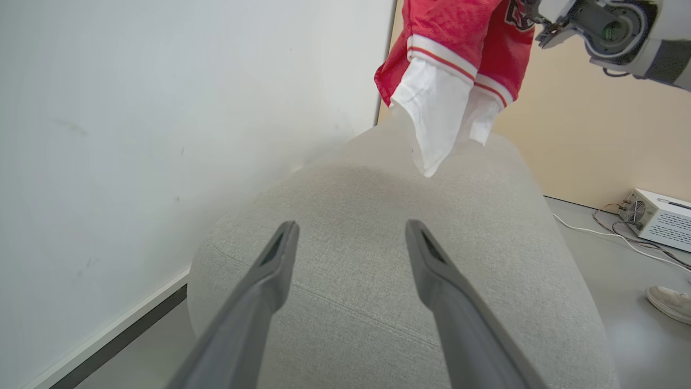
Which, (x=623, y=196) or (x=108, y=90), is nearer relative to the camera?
(x=108, y=90)

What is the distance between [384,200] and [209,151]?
42.3 centimetres

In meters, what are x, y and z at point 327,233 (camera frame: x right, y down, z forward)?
(-0.024, 0.054, 0.360)

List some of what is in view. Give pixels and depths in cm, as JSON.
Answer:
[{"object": "beige panel", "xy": [596, 135], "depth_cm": 113.0}, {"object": "dark baseboard", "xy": [128, 336], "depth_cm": 51.6}, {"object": "seat", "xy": [378, 326], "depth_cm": 27.7}]

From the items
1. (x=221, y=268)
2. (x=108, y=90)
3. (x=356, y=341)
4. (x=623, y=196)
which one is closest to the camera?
(x=356, y=341)

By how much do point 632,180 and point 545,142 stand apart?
15.93 inches

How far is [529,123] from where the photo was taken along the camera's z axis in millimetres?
1201

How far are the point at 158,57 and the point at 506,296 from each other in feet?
2.082

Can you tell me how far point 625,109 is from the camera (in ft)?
3.403

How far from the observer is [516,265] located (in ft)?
1.086

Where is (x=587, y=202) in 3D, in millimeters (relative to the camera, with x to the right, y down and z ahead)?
(1157, 39, 1235)

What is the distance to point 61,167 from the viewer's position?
368 millimetres

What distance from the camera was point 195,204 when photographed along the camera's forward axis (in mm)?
604

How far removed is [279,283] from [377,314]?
0.751 ft

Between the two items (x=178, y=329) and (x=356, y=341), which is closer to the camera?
(x=356, y=341)

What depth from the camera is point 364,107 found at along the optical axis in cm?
138.1

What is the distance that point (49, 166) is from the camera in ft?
1.165

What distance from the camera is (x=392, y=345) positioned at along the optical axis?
0.876ft
